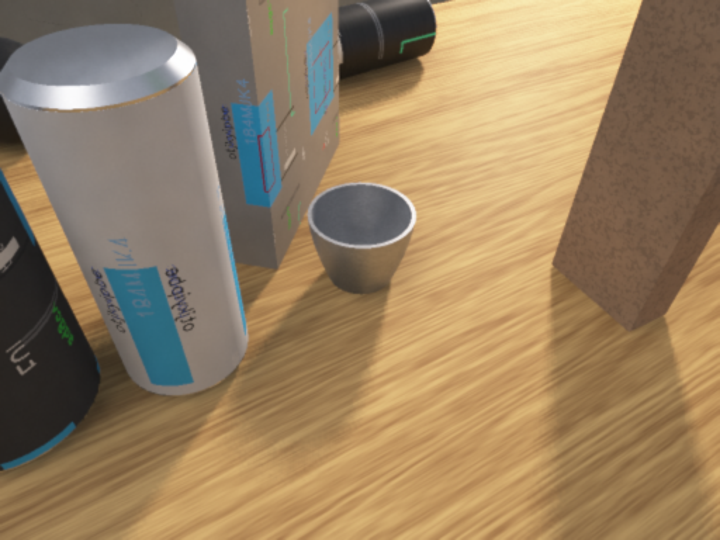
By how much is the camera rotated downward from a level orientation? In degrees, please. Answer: 43
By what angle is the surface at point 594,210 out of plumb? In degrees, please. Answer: 0
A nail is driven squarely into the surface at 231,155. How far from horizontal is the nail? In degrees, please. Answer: 0
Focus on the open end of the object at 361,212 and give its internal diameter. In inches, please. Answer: 2
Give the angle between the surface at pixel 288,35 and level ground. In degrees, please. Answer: 90
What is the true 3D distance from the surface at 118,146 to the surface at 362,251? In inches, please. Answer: 5
